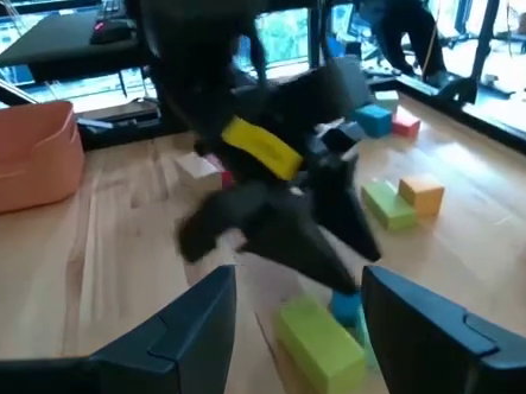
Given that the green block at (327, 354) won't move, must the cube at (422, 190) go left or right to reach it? left
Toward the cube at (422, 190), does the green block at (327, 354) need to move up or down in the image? up
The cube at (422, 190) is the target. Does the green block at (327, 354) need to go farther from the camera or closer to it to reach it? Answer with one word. farther
